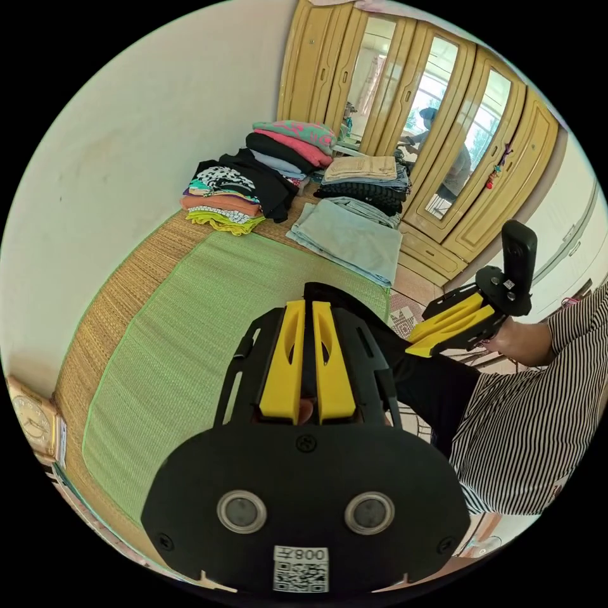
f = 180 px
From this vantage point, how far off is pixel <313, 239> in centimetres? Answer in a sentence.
It's roughly 75.3 centimeters from the lens.
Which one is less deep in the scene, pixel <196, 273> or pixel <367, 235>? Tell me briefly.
Pixel <196, 273>.
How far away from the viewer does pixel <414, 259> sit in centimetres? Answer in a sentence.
Its depth is about 177.4 centimeters.
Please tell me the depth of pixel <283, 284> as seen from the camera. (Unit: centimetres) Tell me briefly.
68.4 centimeters or so.
